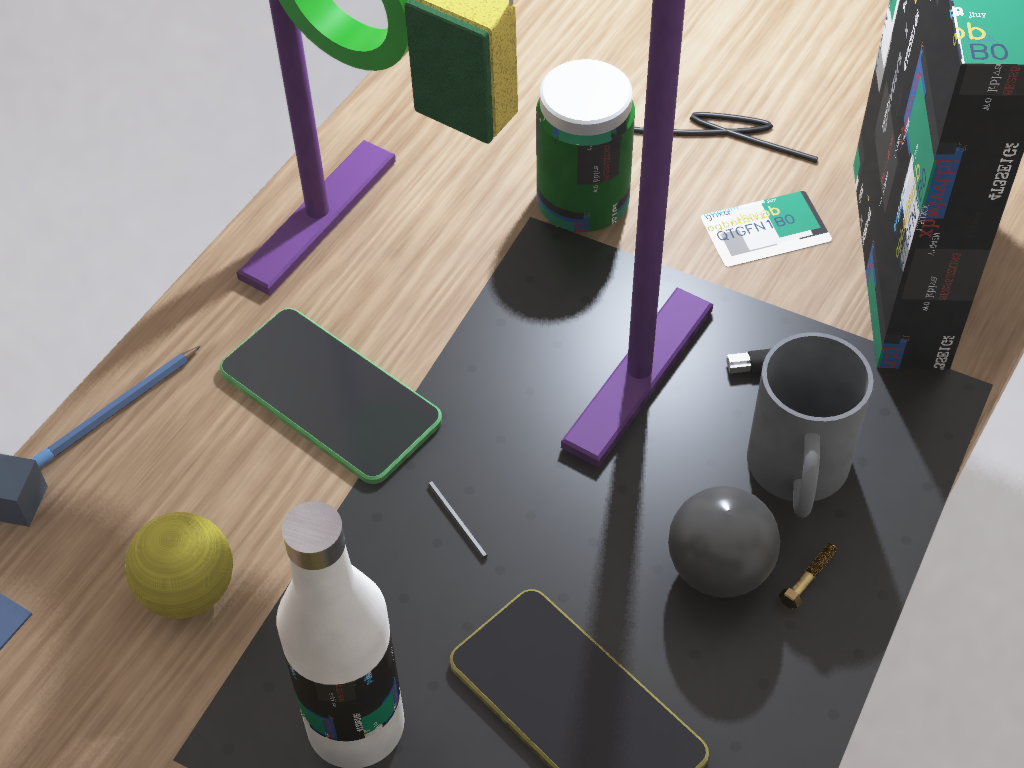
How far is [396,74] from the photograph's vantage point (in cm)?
132.8

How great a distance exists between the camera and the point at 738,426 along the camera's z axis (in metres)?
1.117

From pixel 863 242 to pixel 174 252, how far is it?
4.743ft

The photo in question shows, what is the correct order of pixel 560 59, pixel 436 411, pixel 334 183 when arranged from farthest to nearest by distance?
pixel 560 59 → pixel 334 183 → pixel 436 411

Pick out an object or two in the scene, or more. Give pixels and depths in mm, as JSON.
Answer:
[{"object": "mug", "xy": [801, 439], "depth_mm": 1023}, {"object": "ball", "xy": [179, 565], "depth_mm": 989}]

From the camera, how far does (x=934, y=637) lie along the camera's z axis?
6.667 ft

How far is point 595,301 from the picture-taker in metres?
1.184

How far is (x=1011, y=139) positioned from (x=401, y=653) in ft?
1.592

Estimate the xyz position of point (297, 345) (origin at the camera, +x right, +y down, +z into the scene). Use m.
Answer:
(-0.153, -0.027, 1.154)

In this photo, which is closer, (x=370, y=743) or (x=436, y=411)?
(x=370, y=743)

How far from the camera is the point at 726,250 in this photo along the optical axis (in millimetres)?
1210

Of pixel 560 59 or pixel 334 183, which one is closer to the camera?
pixel 334 183

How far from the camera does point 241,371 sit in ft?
3.744

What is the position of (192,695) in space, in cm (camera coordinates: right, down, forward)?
(-19.8, 19.3, 100.5)

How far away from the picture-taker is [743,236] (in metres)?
1.218

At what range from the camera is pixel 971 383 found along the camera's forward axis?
3.724 ft

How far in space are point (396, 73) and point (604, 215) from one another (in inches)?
9.54

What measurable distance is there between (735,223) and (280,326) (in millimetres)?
350
